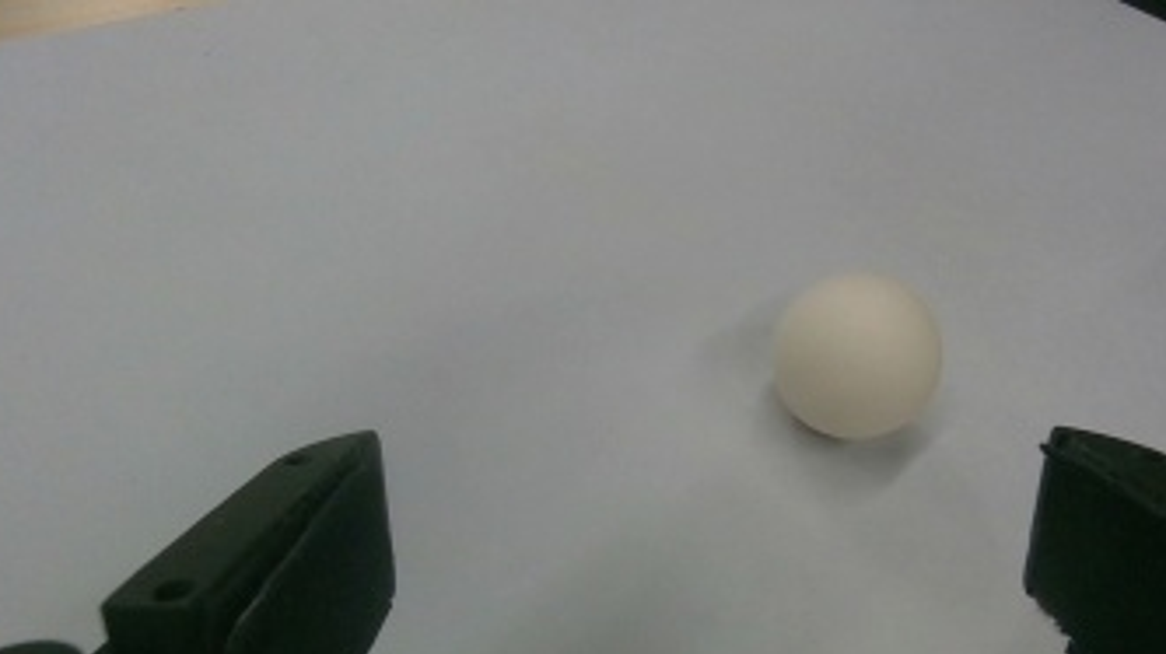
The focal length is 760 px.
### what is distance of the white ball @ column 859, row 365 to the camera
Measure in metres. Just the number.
0.169

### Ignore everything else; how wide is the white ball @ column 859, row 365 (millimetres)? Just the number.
37

